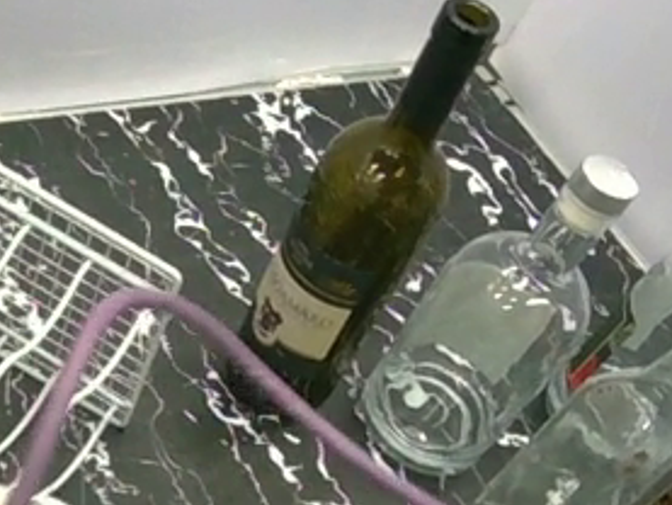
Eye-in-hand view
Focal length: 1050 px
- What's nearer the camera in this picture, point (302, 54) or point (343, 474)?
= point (343, 474)
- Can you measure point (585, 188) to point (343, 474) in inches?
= 9.3
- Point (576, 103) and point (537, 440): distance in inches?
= 19.5
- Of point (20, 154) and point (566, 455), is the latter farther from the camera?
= nope
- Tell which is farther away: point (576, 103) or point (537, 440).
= point (576, 103)
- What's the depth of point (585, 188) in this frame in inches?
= 22.9
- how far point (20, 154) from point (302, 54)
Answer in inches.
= 11.5
